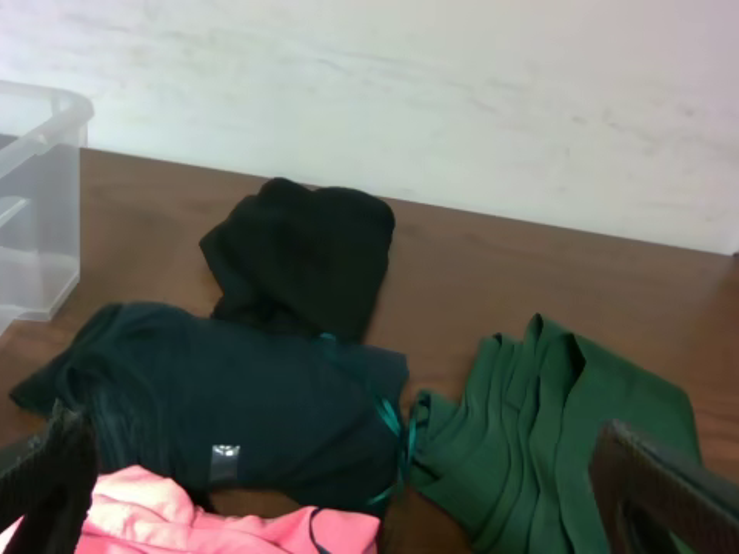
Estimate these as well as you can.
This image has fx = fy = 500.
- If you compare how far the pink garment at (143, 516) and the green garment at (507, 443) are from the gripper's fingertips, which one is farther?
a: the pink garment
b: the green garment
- b
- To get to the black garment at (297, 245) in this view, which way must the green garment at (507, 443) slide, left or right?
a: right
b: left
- b
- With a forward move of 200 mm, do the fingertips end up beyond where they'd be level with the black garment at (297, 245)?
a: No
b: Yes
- a
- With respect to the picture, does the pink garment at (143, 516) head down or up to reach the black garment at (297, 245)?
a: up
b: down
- a
